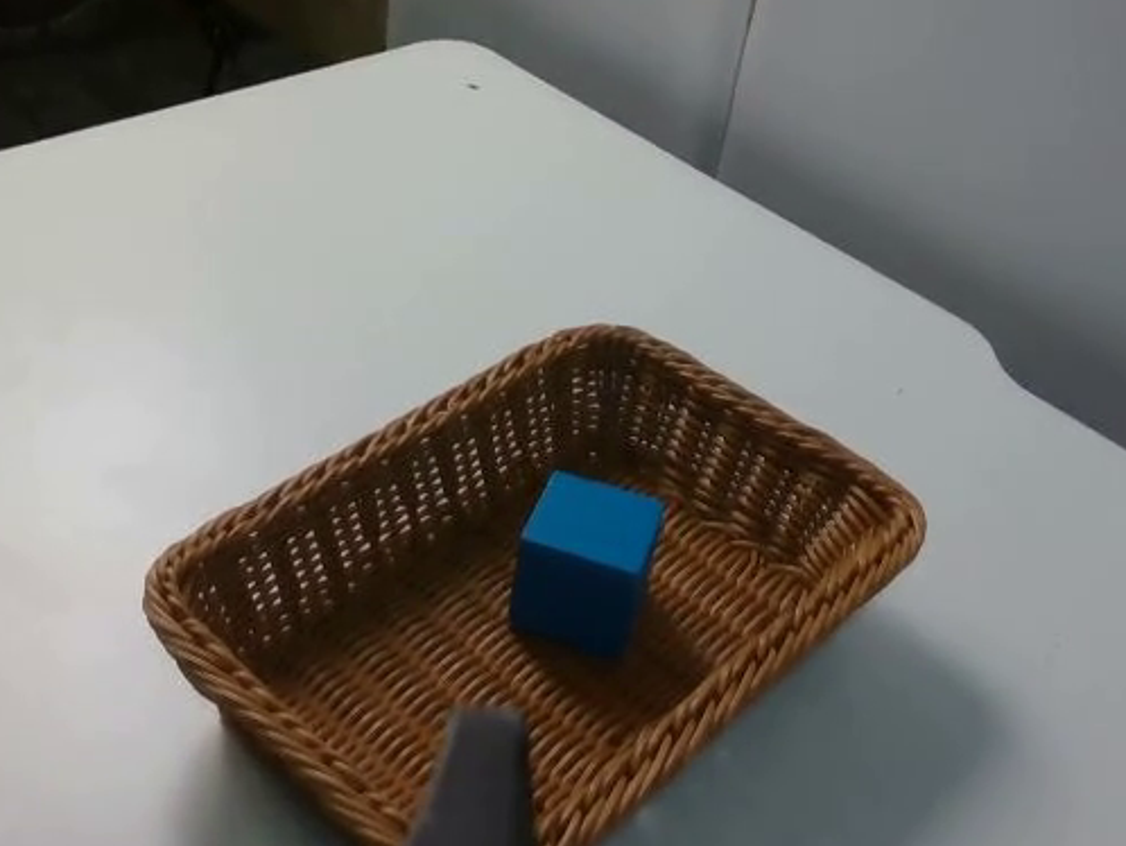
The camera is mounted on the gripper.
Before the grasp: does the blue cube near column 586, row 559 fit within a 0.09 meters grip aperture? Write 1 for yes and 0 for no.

1

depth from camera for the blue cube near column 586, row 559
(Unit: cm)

55.8 centimeters.

